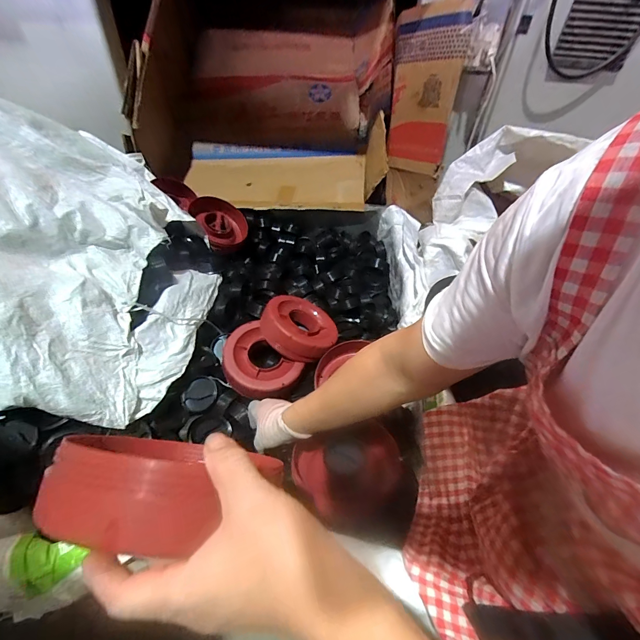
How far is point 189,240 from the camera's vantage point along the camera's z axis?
80.5 centimetres

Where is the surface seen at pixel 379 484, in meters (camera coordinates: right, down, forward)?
(0.097, 0.267, 0.552)

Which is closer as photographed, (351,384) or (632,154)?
(632,154)

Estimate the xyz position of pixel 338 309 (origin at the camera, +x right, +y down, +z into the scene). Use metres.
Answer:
(0.046, -0.025, 0.832)

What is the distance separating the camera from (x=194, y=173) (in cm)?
97.6

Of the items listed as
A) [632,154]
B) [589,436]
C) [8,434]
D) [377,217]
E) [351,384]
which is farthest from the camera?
[377,217]

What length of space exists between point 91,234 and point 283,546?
0.626m

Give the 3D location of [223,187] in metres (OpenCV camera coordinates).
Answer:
(-0.277, -0.382, 0.981)

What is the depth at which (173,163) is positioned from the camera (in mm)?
1131

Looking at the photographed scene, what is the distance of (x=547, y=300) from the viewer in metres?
0.218

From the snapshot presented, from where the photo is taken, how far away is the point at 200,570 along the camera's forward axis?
163 millimetres

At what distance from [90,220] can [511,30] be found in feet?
3.023

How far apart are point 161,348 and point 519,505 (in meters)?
0.560

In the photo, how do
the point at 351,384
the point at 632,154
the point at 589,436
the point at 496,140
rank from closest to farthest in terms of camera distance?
the point at 632,154 < the point at 589,436 < the point at 351,384 < the point at 496,140

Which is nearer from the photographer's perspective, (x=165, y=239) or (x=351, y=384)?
(x=351, y=384)

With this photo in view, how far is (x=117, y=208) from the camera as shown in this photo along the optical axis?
2.088 ft

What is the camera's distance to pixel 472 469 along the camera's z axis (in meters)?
0.433

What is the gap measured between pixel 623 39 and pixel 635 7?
0.049 m

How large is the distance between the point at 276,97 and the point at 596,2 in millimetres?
829

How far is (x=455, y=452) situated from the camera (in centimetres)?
45.8

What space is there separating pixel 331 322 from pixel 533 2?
0.756 m

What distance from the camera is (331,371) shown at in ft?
2.255

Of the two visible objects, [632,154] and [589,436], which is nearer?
[632,154]
